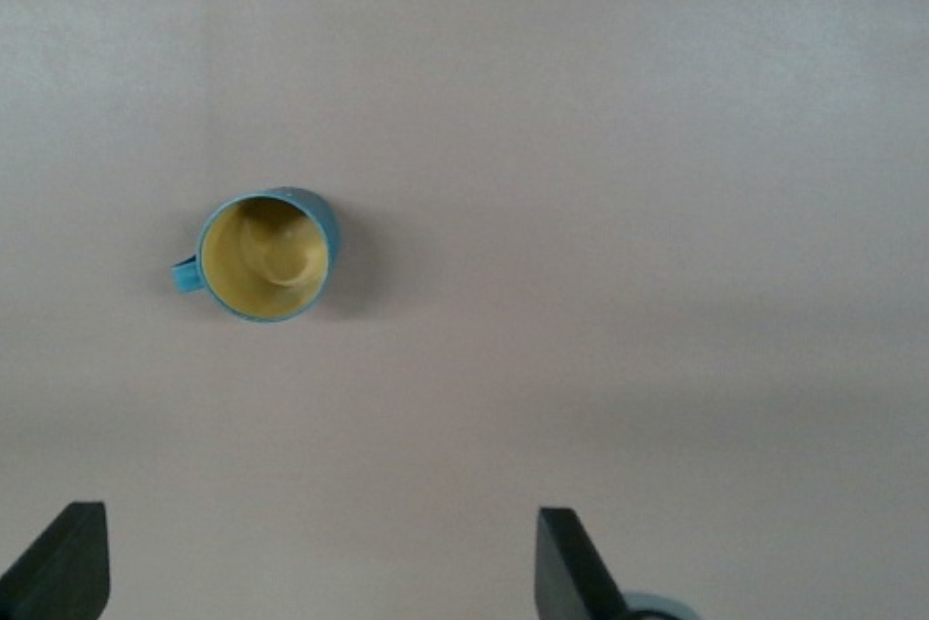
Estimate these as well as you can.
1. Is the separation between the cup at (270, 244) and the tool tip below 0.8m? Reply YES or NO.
YES
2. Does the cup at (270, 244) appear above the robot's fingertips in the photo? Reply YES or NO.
YES
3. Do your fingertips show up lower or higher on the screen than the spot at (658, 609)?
higher
